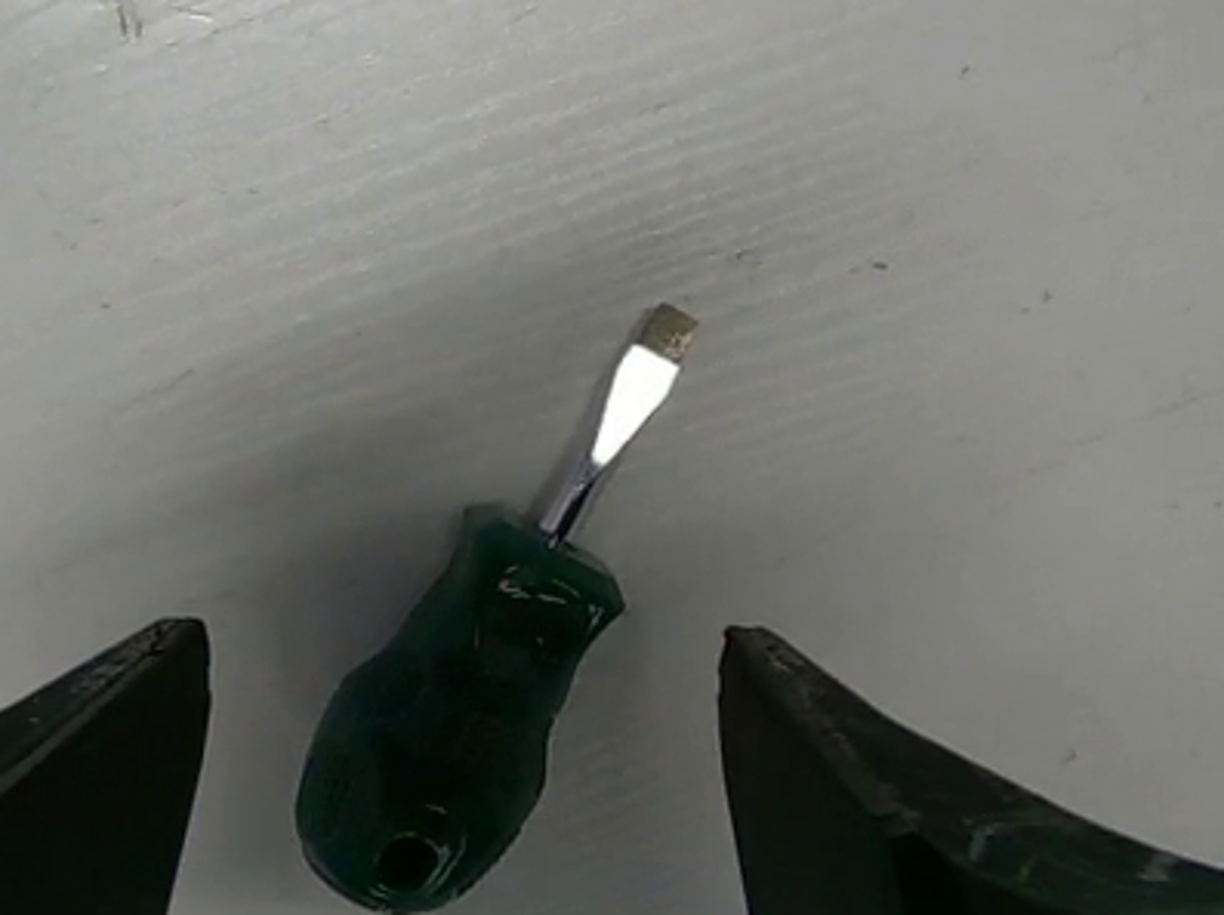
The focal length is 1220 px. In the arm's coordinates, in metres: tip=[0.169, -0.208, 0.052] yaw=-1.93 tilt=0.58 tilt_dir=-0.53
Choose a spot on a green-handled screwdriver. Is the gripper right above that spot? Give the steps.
Green-handled screwdriver: at (423, 768)
Spot straight below the gripper: (446, 582)
Gap right in the picture ≈ -0.004 m
Gap up in the picture ≈ -0.023 m
Picture right, in the arm's axes = (cos(yaw), sin(yaw)) = (cos(-1.93), sin(-1.93)) = (-0.352, -0.936)
Picture up, in the arm's axes = (-sin(yaw), cos(yaw)) = (0.936, -0.352)
Move = gap right * picture right + gap up * picture up = -0.004 * (-0.352, -0.936) + (-0.023) * (0.936, -0.352) = (-0.020, 0.012) m
New position = tip + move = (0.169, -0.208) + (-0.020, 0.012) = (0.149, -0.196) m
Length of the move = sqrt((-0.020)^2 + 0.012^2) = 0.023 m
Lined up (within 0.02 m)? 0.023 >= 0.02, so no
